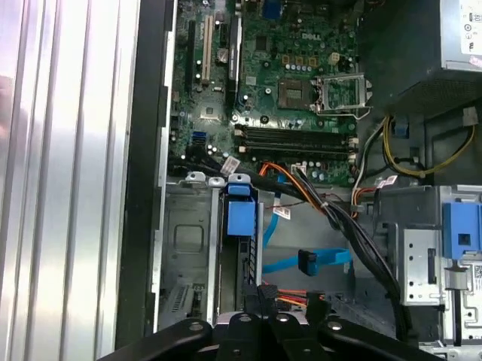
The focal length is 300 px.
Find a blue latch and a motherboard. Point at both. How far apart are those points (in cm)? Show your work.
Blue latch: pixel (462, 225), depth ≈ 23.8 cm
Motherboard: pixel (269, 86), depth ≈ 39.3 cm
Gap across the image ≈ 21.3 cm
Depth gap = 39.3 − 23.8 = 15.5 cm
Total distance = √(gap across the image² + depth gap²) = √(21.3² + 15.5²) = 26.3 cm
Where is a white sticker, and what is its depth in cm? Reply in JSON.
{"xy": [471, 20], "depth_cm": 26.9}
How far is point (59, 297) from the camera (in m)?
0.36
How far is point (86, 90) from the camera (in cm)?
38.8
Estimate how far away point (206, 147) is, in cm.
37.6
